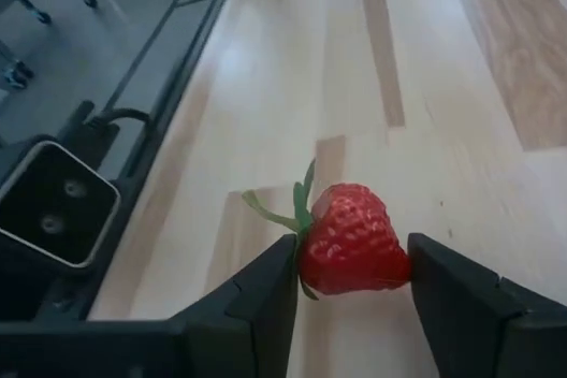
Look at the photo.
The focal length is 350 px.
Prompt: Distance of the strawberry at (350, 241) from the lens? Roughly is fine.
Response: I'd say 10 centimeters.

